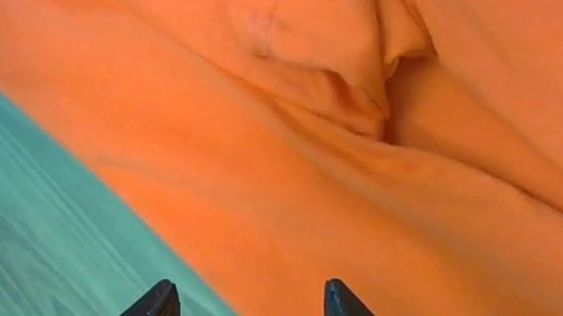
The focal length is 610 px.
| lateral correction for the orange cloth at <515, 71> | Right 7.6 cm. |
| approach-axis distance from fingertips to the orange cloth at <515, 71> | 5.9 cm. |
